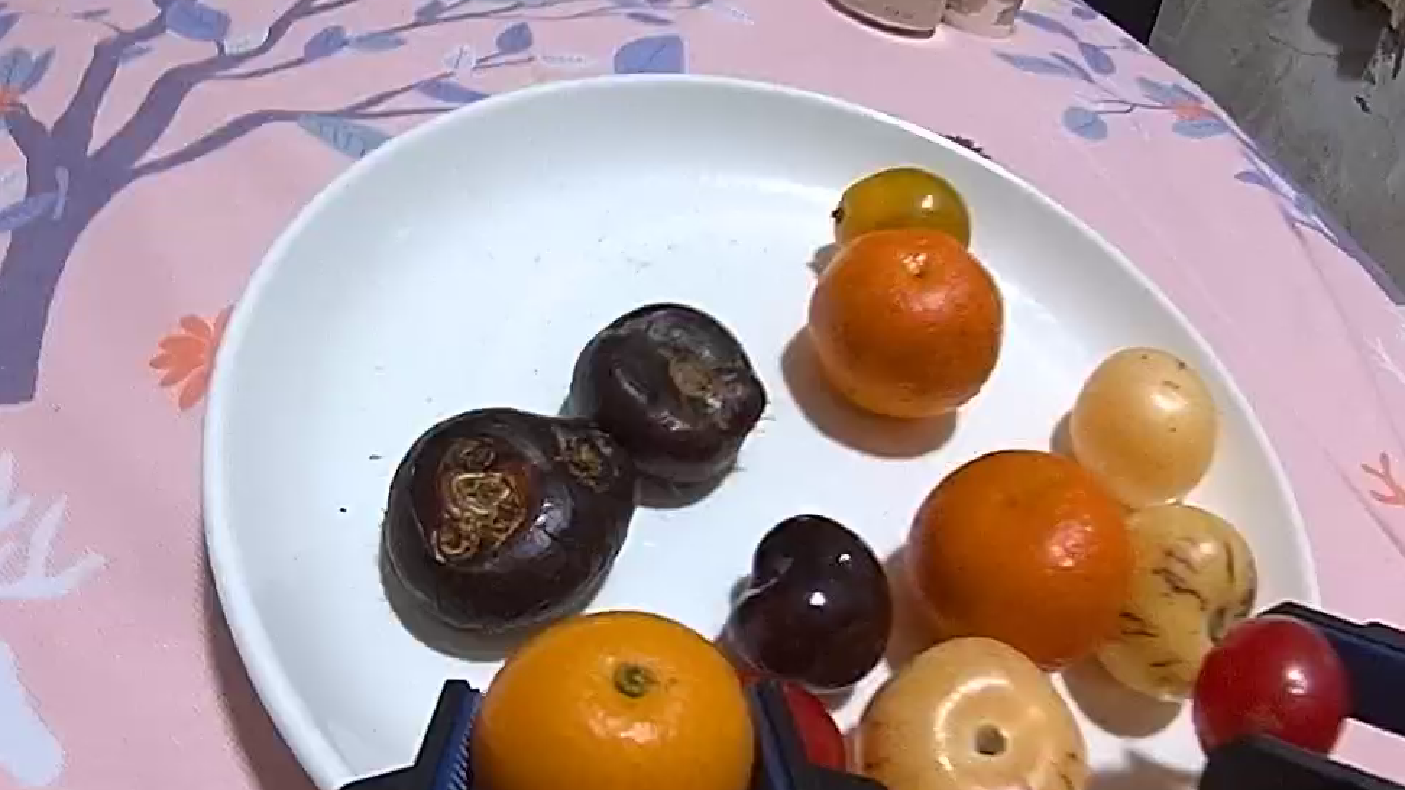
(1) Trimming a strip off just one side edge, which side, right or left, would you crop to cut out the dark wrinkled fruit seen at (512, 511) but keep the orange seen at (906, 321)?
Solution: left
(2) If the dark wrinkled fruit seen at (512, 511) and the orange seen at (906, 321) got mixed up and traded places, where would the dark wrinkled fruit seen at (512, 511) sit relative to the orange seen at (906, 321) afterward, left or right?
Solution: right
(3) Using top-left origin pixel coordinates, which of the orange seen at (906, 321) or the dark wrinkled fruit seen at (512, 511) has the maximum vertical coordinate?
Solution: the dark wrinkled fruit
